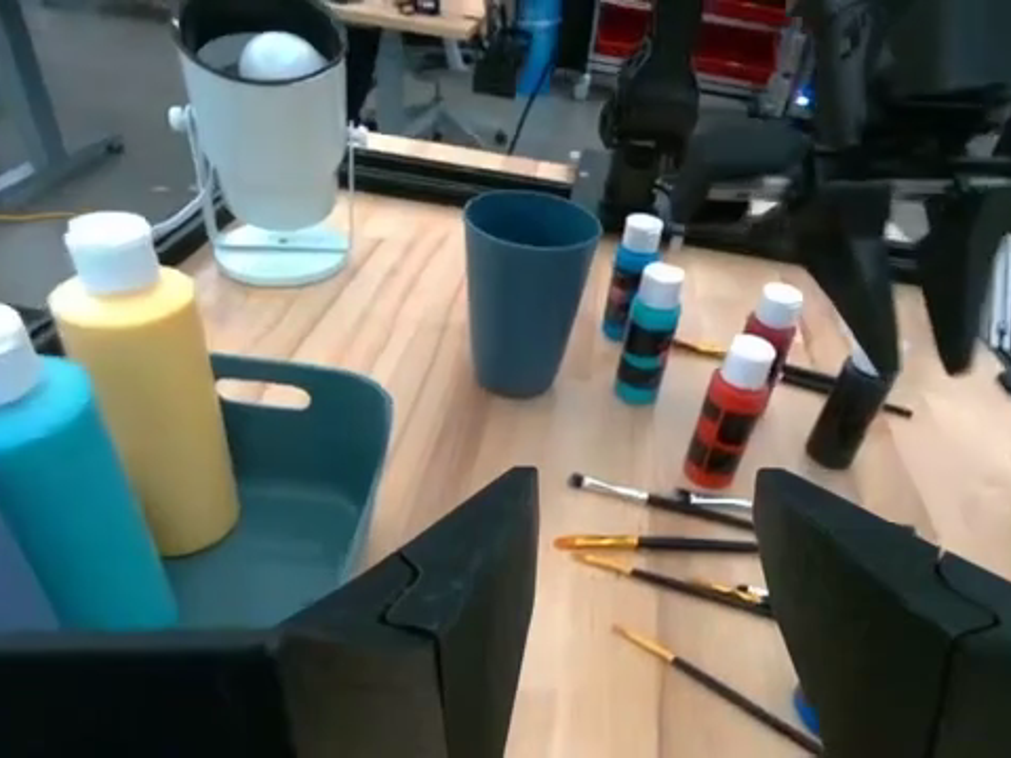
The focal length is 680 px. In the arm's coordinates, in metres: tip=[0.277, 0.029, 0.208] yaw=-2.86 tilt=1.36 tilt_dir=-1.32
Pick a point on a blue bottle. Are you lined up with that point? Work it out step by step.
Blue bottle: at (656, 312)
Going straight down, the gripper lands: below the picture
Offset right in the picture ≈ 0.050 m
Offset up in the picture ≈ 0.319 m
Picture right, in the arm's axes = (cos(yaw), sin(yaw)) = (cos(-2.86), sin(-2.86)) = (-0.961, -0.278)
Picture up, in the arm's axes = (-sin(yaw), cos(yaw)) = (0.278, -0.961)
Move = offset right * picture right + offset up * picture up = 0.050 * (-0.961, -0.278) + 0.319 * (0.278, -0.961) = (0.041, -0.320) m
New position = tip + move = (0.277, 0.029) + (0.041, -0.320) = (0.318, -0.291) m
Distance to move = sqrt(0.041^2 + (-0.320)^2) = 0.323 m
Lined up (within 0.02 m)? 0.323 >= 0.02, so no
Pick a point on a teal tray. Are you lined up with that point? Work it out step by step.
Teal tray: at (310, 451)
Going straight down, the gripper lands: below the picture
Offset right in the picture ≈ -0.136 m
Offset up in the picture ≈ 0.202 m
Picture right, in the arm's axes = (cos(yaw), sin(yaw)) = (cos(-2.86), sin(-2.86)) = (-0.961, -0.278)
Picture up, in the arm's axes = (-sin(yaw), cos(yaw)) = (0.278, -0.961)
Move = offset right * picture right + offset up * picture up = -0.136 * (-0.961, -0.278) + 0.202 * (0.278, -0.961) = (0.187, -0.156) m
New position = tip + move = (0.277, 0.029) + (0.187, -0.156) = (0.464, -0.127) m
Distance to move = sqrt(0.187^2 + (-0.156)^2) = 0.244 m
Lined up (within 0.02 m)? 0.244 >= 0.02, so no
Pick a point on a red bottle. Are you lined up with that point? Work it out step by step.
Red bottle: at (740, 390)
Going straight down, the gripper lands: below the picture
Offset right in the picture ≈ 0.092 m
Offset up in the picture ≈ 0.242 m
Picture right, in the arm's axes = (cos(yaw), sin(yaw)) = (cos(-2.86), sin(-2.86)) = (-0.961, -0.278)
Picture up, in the arm's axes = (-sin(yaw), cos(yaw)) = (0.278, -0.961)
Move = offset right * picture right + offset up * picture up = 0.092 * (-0.961, -0.278) + 0.242 * (0.278, -0.961) = (-0.021, -0.258) m
New position = tip + move = (0.277, 0.029) + (-0.021, -0.258) = (0.256, -0.229) m
Distance to move = sqrt((-0.021)^2 + (-0.258)^2) = 0.259 m
Lined up (within 0.02 m)? 0.259 >= 0.02, so no
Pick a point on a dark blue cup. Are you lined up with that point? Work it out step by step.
Dark blue cup: at (529, 264)
Going straight down, the gripper lands: below the picture
Offset right in the picture ≈ -0.035 m
Offset up in the picture ≈ 0.287 m
Picture right, in the arm's axes = (cos(yaw), sin(yaw)) = (cos(-2.86), sin(-2.86)) = (-0.961, -0.278)
Picture up, in the arm's axes = (-sin(yaw), cos(yaw)) = (0.278, -0.961)
Move = offset right * picture right + offset up * picture up = -0.035 * (-0.961, -0.278) + 0.287 * (0.278, -0.961) = (0.113, -0.266) m
New position = tip + move = (0.277, 0.029) + (0.113, -0.266) = (0.390, -0.237) m
Distance to move = sqrt(0.113^2 + (-0.266)^2) = 0.289 m
Lined up (within 0.02 m)? 0.289 >= 0.02, so no
